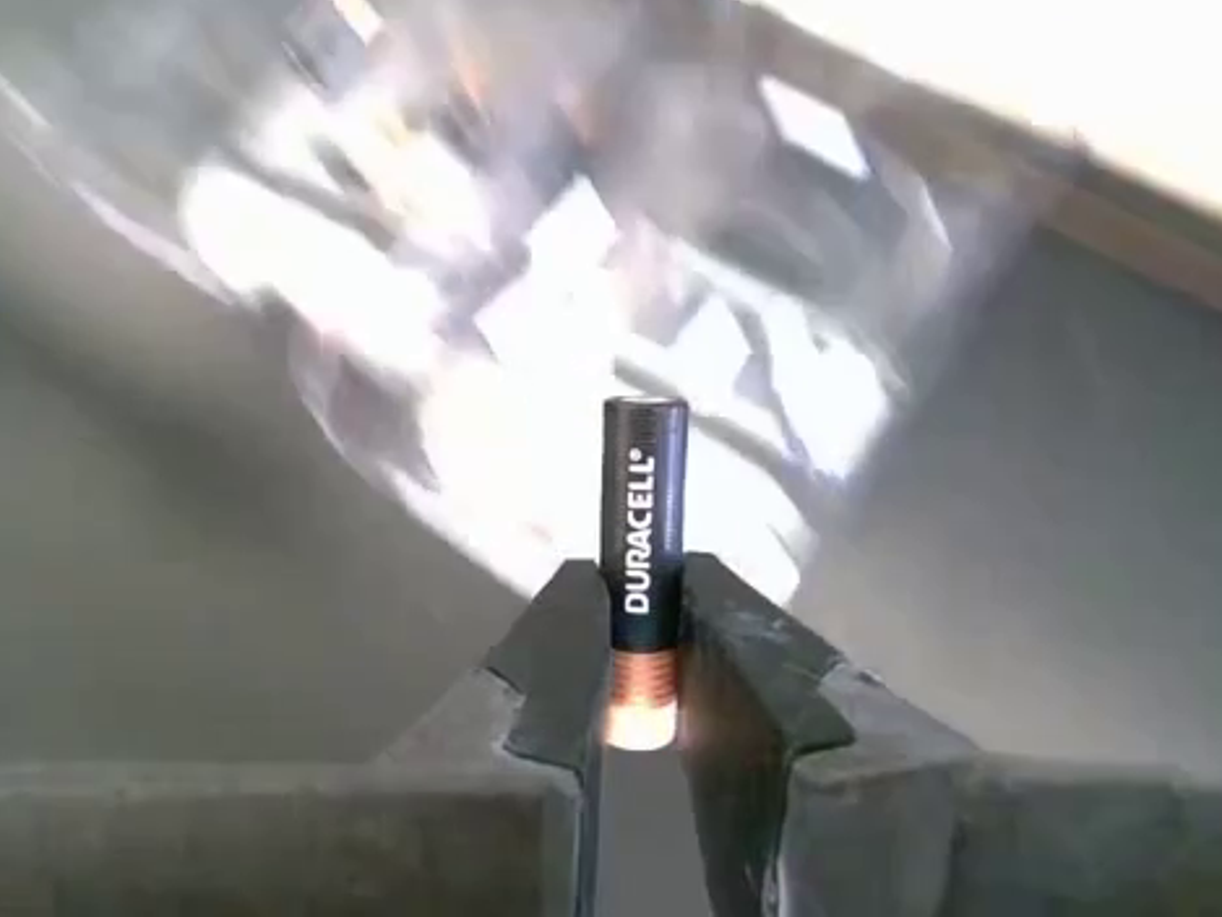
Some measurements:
Q1. Estimate the physical length of the dark copper-ended battery at x=637, y=577 from the picture. (Unit: cm)
A1. I'd put the dark copper-ended battery at x=637, y=577 at 4.3cm.

Q2. what is distance of the dark copper-ended battery at x=637, y=577 to the camera
(Unit: cm)
A2. Approximately 10.2cm.

